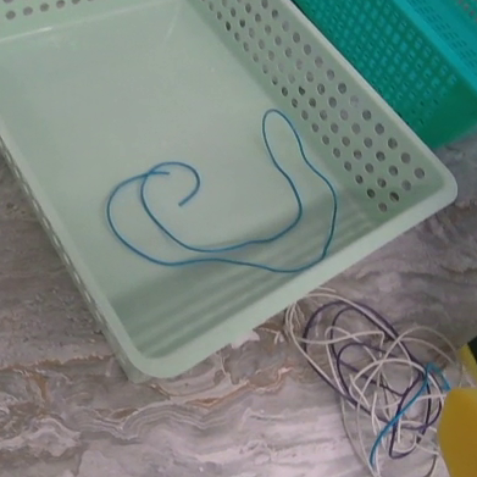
- In terms of horizontal position, does the light green basket seen at (116, 65) sit left of the gripper? Return a boolean.
- true
- The gripper should line up with the light green basket seen at (116, 65). Does that mean moving down or up in the image?
- up
